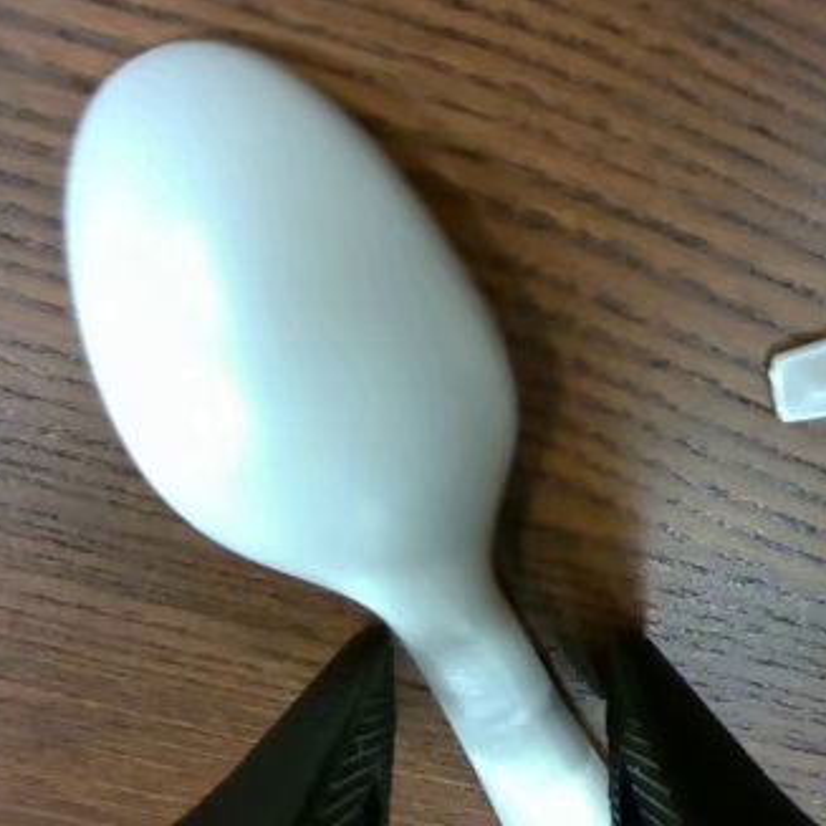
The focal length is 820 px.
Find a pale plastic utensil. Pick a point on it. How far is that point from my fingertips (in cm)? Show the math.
Where the fingertips would meet: pixel (496, 669), depth ≈ 9.5 cm
Pale plastic utensil: pixel (294, 349), depth ≈ 6.7 cm
Forward = object depth − fingertip depth = 6.7 − 9.5 = -2.8 cm
Right of the fingertips ≈ -1.6 cm
Down from the fingertips ≈ -3.6 cm
Distance = √(forward² + right² + down²) = √((-2.8)² + (-1.6)² + (-3.6)²) = 4.8 cm
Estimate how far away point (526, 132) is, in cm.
7.0
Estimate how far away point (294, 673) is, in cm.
9.7
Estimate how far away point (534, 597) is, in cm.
9.3
